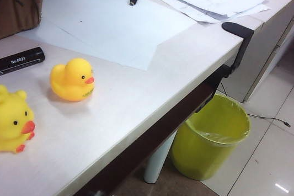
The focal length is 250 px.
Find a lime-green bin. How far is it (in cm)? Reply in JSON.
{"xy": [212, 141], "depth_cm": 81.6}
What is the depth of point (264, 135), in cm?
120.5
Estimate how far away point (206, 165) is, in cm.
91.7
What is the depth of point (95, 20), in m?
0.415
